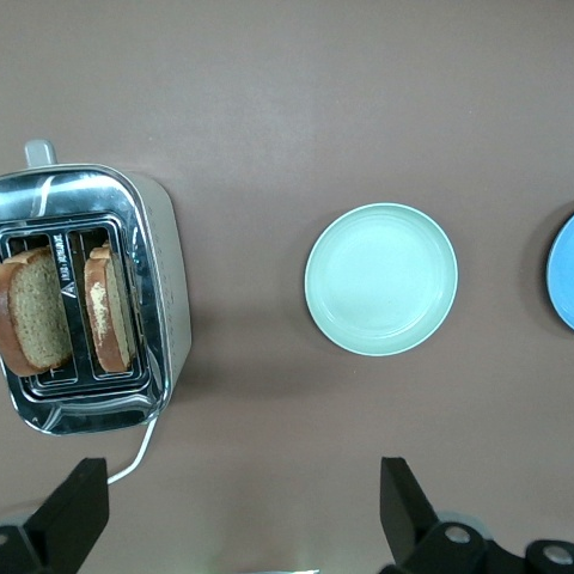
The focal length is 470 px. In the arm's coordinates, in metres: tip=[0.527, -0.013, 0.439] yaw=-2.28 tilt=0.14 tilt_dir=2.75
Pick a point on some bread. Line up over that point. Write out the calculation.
Bread: at (25, 307)
Spot straight below the gripper: (252, 266)
Gap right in the image ≈ -0.189 m
Gap up in the image ≈ 0.005 m (as if seen from straight overhead; perspective puts the point's pixel below the landing spot)
Image right, in the arm's axes = (cos(yaw), sin(yaw)) = (cos(-2.28), sin(-2.28)) = (-0.651, -0.759)
Image up, in the arm's axes = (-sin(yaw), cos(yaw)) = (0.759, -0.651)
Move = gap right × image right + gap up × image up = -0.189 × (-0.651, -0.759) + 0.005 × (0.759, -0.651) = (0.127, 0.140) m
New position = tip + move = (0.527, -0.013) + (0.127, 0.140) = (0.654, 0.127) m
Distance to move = √(0.127² + 0.140²) = 0.189 m
Lined up before moving (within 0.02 m)? 0.189 ≥ 0.02, so no
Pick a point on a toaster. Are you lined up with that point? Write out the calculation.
Toaster: at (73, 208)
Spot straight below the gripper: (252, 266)
Gap right in the image ≈ -0.150 m
Gap up in the image ≈ 0.085 m
Image right, in the arm's axes = (cos(yaw), sin(yaw)) = (cos(-2.28), sin(-2.28)) = (-0.651, -0.759)
Image up, in the arm's axes = (-sin(yaw), cos(yaw)) = (0.759, -0.651)
Move = gap right × image right + gap up × image up = -0.150 × (-0.651, -0.759) + 0.085 × (0.759, -0.651) = (0.162, 0.059) m
New position = tip + move = (0.527, -0.013) + (0.162, 0.059) = (0.689, 0.046) m
Distance to move = √(0.162² + 0.059²) = 0.172 m
Lined up (within 0.02 m)? 0.172 ≥ 0.02, so no
